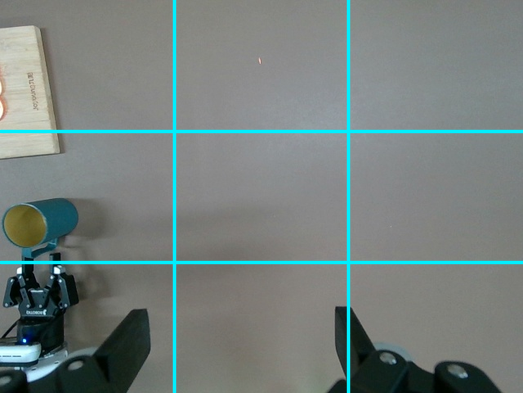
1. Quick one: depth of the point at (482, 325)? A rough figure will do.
~652 mm
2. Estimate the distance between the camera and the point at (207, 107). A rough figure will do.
~615 mm
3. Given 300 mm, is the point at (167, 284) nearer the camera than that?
nope
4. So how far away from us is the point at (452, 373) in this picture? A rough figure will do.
~94 mm
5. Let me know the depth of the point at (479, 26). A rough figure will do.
~586 mm
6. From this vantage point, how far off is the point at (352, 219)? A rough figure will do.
~633 mm
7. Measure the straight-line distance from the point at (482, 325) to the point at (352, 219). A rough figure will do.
~355 mm
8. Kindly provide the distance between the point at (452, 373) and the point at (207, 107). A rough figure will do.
~592 mm
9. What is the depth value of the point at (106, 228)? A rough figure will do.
~647 mm
